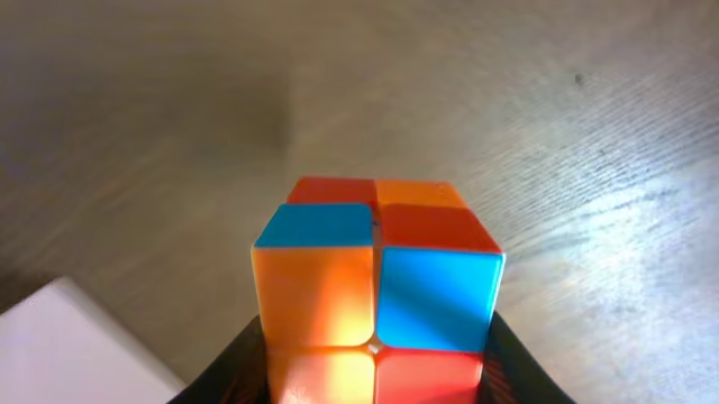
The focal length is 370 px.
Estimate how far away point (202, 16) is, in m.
0.17
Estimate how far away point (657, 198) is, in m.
0.20
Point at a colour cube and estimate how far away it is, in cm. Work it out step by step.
Pixel: (378, 257)
Endpoints: (257, 290), (497, 290)
Apparent size = 497 − 257 = 240 px
True size ≈ 4.6 cm
Distance = focal length × true size ÷ apparent size = 370 × 4.6 ÷ 240 = 7.1 cm
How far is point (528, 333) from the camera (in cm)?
22.9
